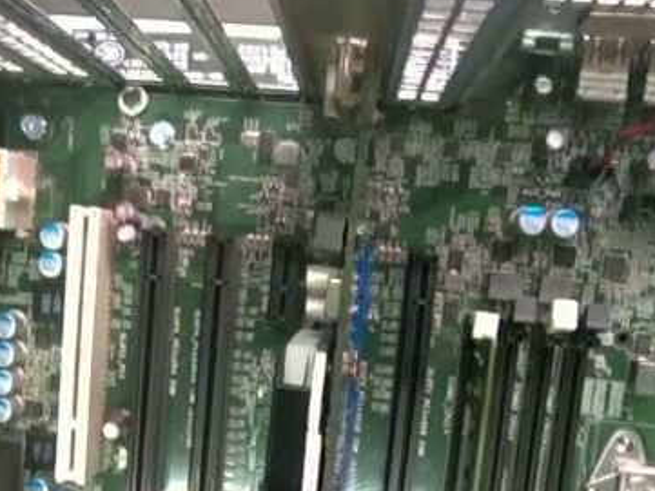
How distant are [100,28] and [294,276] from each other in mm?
89

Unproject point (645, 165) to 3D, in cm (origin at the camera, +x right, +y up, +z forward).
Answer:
(9.1, 2.2, 21.5)

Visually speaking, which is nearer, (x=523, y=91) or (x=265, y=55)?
(x=265, y=55)

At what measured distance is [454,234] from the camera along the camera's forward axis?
22.3cm

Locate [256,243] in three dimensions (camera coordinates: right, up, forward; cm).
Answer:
(-2.2, 0.0, 22.5)

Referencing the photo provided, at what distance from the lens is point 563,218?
213mm

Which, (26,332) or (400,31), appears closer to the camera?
(400,31)

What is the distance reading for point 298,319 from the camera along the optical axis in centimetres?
22.2

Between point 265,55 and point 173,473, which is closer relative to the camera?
point 265,55

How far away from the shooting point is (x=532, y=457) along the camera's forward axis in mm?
218

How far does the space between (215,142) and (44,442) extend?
4.41 inches

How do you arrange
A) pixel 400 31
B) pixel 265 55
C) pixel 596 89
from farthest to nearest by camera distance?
1. pixel 596 89
2. pixel 265 55
3. pixel 400 31

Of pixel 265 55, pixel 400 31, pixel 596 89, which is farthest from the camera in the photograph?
pixel 596 89

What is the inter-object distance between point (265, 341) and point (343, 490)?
53 millimetres

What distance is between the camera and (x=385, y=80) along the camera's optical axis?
19.2 cm

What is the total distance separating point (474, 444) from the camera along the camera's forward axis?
0.217 m

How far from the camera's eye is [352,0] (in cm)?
13.7

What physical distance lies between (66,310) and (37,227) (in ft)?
0.103

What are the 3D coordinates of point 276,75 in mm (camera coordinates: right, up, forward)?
(-14, 46, 200)

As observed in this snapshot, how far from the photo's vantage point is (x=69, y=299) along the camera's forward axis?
0.215 meters

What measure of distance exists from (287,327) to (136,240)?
0.054 meters

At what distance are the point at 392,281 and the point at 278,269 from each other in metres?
0.035

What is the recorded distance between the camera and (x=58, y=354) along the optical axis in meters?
0.226
